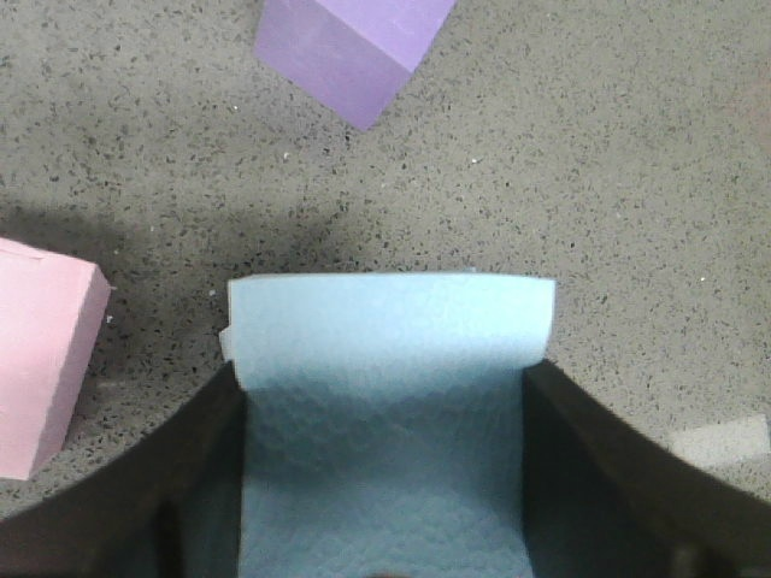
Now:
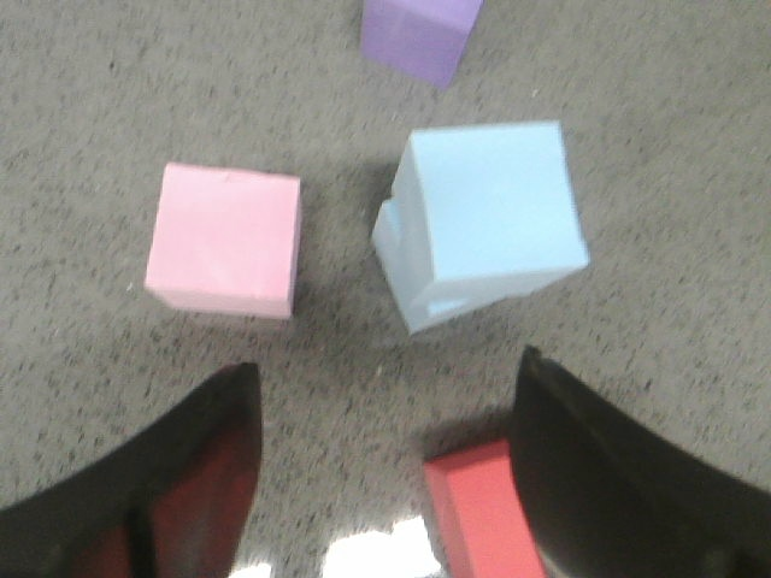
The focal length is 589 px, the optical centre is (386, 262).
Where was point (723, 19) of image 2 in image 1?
[699, 113]
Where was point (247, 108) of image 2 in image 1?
[58, 101]
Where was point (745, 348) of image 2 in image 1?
hidden
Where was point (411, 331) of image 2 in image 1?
hidden
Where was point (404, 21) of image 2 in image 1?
[320, 32]
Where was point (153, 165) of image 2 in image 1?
out of view
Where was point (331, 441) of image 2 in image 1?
out of view
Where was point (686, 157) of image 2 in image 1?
[633, 276]
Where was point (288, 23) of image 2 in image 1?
out of view
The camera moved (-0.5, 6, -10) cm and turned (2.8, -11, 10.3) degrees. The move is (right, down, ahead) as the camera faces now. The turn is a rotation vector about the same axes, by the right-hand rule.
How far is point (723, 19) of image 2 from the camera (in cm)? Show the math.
Match in image 1: (699, 113)
Lens distortion: small
Without the rotation = (699, 113) rotated by (-2.8, 11, -10.3) degrees = (821, 56)
Parallax in x = 821 - 723 = 98 px
Pixels from centre = 821 - 386 = 435 px
Depth = (focal length × move right - pixels from centre × move ahead) / parallax = (589 × (-0.5) - 435 × (-10)) / 98 = (-294.5 - (-4350)) / 98 = 4055.5 / 98 = 41.4 cm
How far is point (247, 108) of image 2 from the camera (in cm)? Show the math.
Match in image 1: (58, 101)
Lens distortion: small
Without the rotation = (58, 101) rotated by (-2.8, 11, -10.3) degrees = (177, 189)
Parallax in y = 189 - 108 = 81 px
Pixels from centre = 189 - 262 = -73 px
Depth = (focal length × move down - pixels from centre × move ahead) / parallax = (589 × 6 - (-73) × (-10)) / 81 = (3534 - 730) / 81 = 2804 / 81 = 34.6 cm
